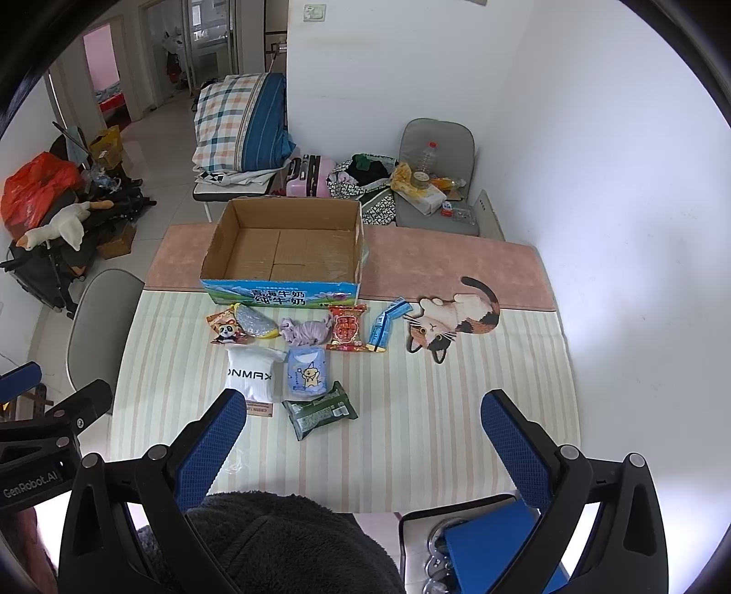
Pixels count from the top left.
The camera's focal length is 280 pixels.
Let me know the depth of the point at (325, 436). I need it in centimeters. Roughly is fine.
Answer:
49 centimetres
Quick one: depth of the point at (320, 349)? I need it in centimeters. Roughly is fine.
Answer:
54 centimetres
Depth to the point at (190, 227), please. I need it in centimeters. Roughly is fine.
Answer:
69 centimetres
